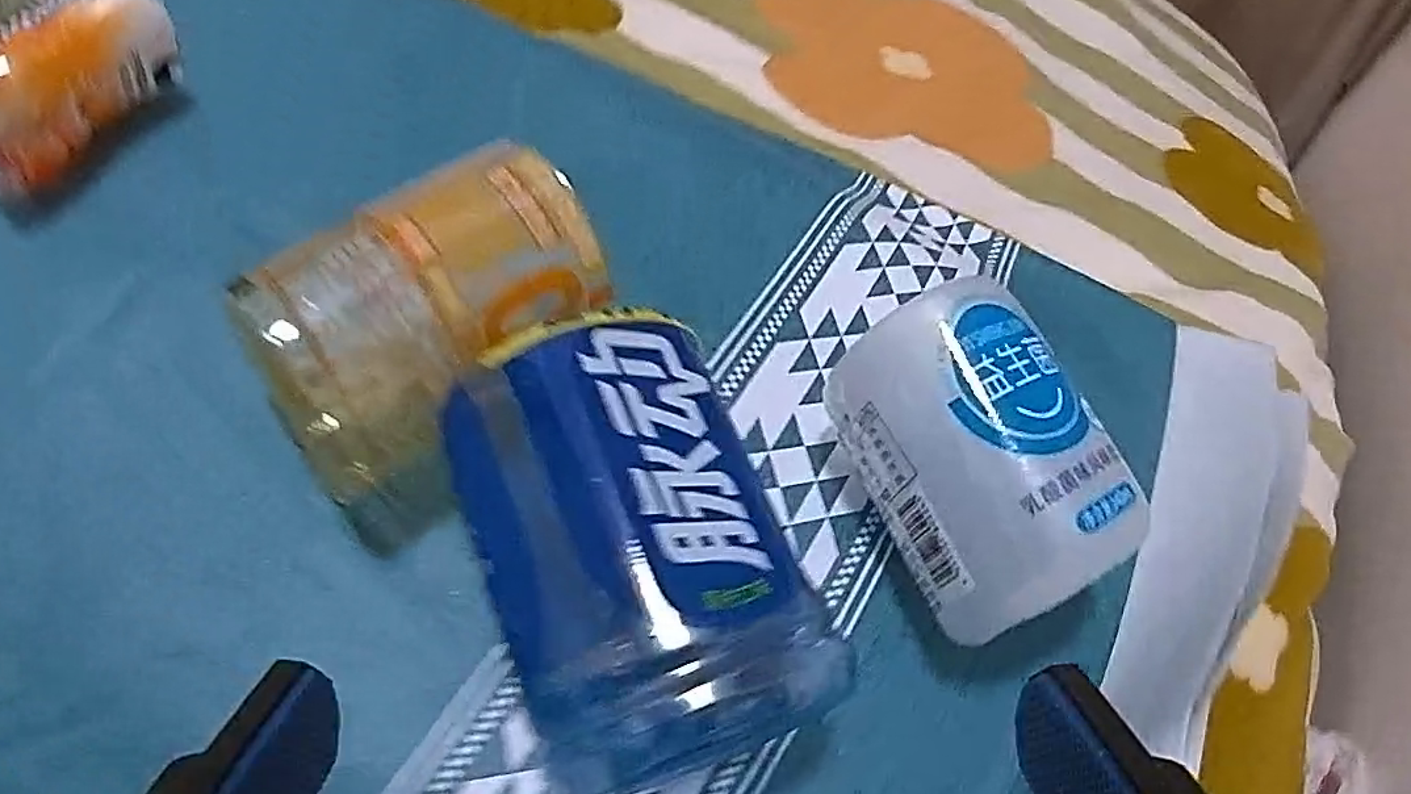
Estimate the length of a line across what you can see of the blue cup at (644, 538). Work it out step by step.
True size ≈ 5.6 cm
Endpoints: (489, 595), (765, 494)
Size in pixels = √((765 − 489)² + (595 − 494)²) = 294 px
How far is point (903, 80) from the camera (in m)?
0.62
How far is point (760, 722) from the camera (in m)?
0.14
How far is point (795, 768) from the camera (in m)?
0.18
